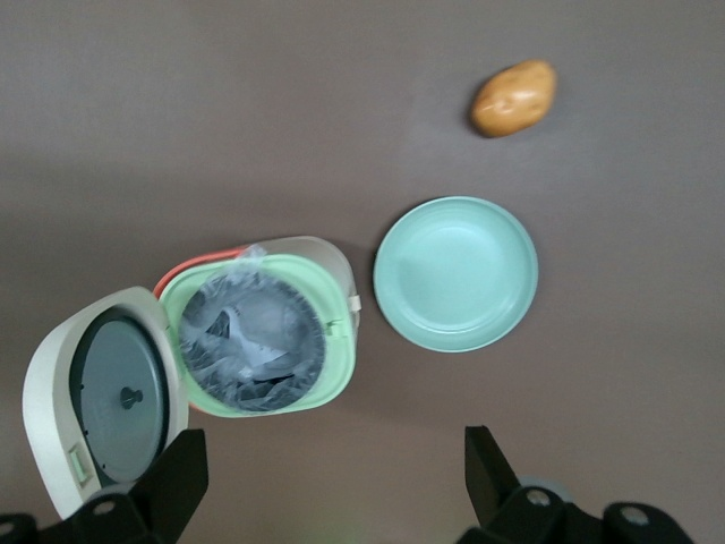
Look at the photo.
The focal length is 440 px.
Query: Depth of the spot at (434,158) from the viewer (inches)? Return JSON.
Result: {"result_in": 20.9}
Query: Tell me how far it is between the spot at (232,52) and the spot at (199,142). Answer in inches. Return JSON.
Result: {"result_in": 4.5}
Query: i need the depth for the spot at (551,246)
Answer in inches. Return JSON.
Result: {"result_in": 21.7}
